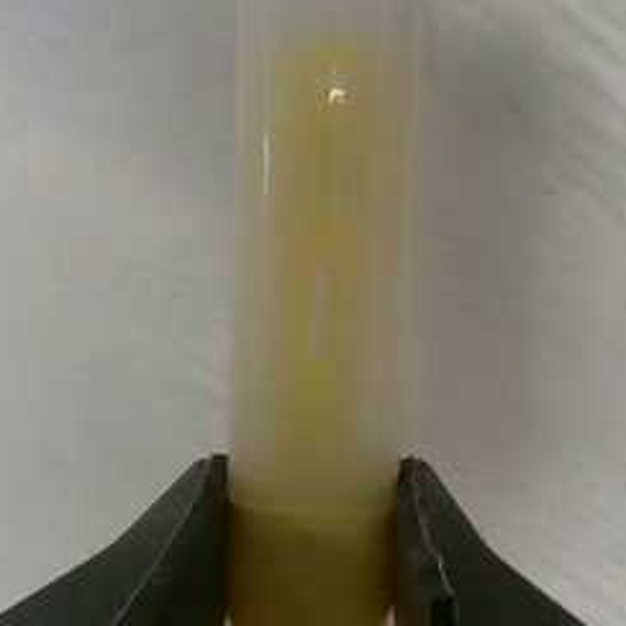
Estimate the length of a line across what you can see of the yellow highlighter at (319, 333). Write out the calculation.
Physical size ≈ 2.3 cm
Endpoints: (235, 330), (406, 338)
Size in pixels = √((406 − 235)² + (338 − 330)²) = 171 px
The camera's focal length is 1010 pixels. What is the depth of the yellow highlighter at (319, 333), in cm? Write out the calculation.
Distance from the camera = focal length × physical size ÷ size in pixels = 1010 × 2.3 ÷ 171 = 13.6 cm
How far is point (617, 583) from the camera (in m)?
0.174
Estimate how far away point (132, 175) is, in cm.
16.6
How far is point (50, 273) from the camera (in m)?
0.171
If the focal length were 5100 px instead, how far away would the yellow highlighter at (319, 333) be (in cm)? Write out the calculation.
Distance from the camera = focal length × physical size ÷ size in pixels = 5100 × 2.3 ÷ 171 = 68.6 cm
